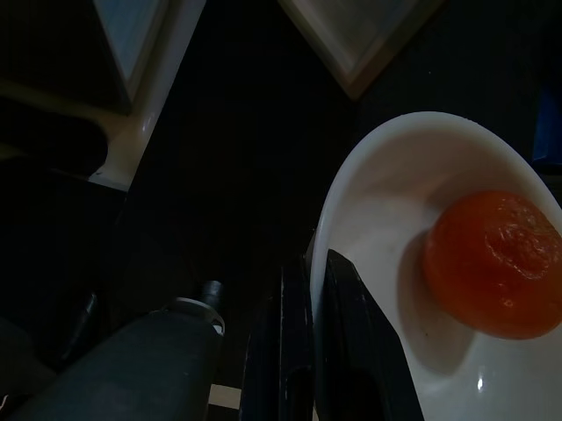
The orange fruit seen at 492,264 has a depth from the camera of 12cm.
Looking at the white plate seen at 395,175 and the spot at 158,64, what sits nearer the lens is the white plate seen at 395,175.
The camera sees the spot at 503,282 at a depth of 12cm.
